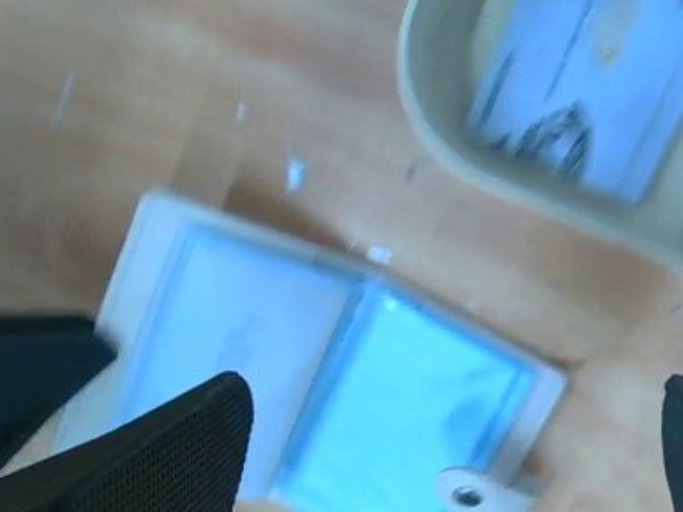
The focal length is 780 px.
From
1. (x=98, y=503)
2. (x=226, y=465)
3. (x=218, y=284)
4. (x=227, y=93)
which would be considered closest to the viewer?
(x=98, y=503)

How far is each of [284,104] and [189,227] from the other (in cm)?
5.8

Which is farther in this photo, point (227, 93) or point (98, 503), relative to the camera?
point (227, 93)

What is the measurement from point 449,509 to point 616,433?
0.222 feet

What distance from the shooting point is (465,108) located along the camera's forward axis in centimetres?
25.3

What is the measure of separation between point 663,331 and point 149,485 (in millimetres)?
197

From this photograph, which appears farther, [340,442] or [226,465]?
[340,442]

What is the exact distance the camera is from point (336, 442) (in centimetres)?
29.6

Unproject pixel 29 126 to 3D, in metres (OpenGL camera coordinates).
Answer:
(-0.114, 0.048, -0.321)

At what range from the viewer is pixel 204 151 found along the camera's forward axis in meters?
0.299

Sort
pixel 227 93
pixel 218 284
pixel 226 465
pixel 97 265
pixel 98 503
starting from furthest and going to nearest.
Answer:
pixel 97 265, pixel 227 93, pixel 218 284, pixel 226 465, pixel 98 503

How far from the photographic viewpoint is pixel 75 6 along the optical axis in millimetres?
306

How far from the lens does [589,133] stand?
0.240 m

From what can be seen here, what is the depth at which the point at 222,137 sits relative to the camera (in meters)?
0.296

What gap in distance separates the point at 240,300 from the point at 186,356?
2.8 cm

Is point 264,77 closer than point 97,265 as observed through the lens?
Yes

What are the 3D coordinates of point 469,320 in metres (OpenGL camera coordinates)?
(0.046, -0.023, -0.276)

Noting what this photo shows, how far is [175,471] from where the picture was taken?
0.388 ft

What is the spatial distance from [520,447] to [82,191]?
19.1cm

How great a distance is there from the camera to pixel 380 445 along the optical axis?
0.952 feet

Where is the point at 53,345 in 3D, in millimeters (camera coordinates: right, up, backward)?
(-87, -28, -261)

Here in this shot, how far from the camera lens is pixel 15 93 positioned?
32.1 centimetres

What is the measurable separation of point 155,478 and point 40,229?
237 millimetres
